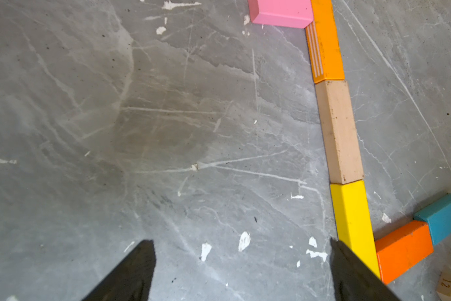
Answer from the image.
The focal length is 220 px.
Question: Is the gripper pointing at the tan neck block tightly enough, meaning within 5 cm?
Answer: No

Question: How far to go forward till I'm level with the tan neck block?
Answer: 11.7 cm

